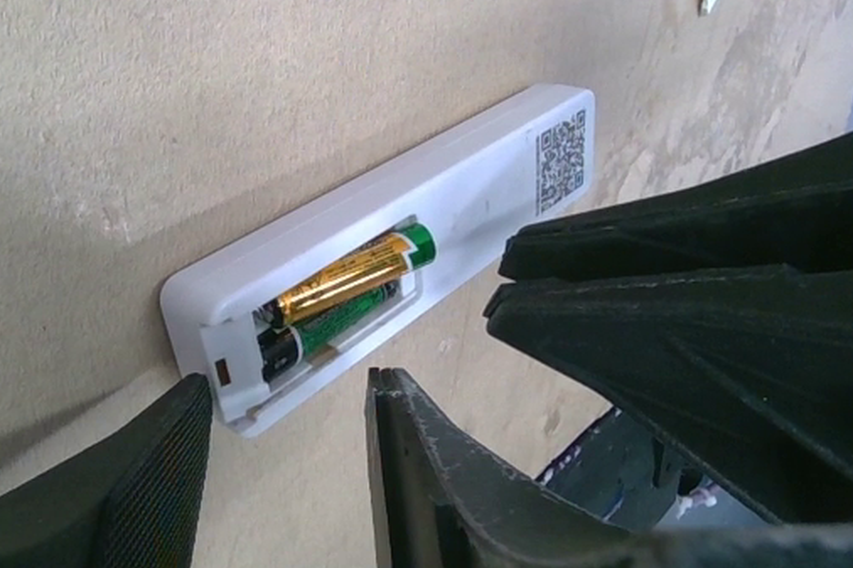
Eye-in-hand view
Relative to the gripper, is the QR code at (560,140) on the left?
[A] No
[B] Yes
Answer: A
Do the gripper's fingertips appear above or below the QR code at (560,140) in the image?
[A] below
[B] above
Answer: A
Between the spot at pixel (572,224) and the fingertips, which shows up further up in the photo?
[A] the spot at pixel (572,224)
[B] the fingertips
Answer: A
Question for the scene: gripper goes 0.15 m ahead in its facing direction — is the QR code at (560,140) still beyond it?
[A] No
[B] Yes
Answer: A
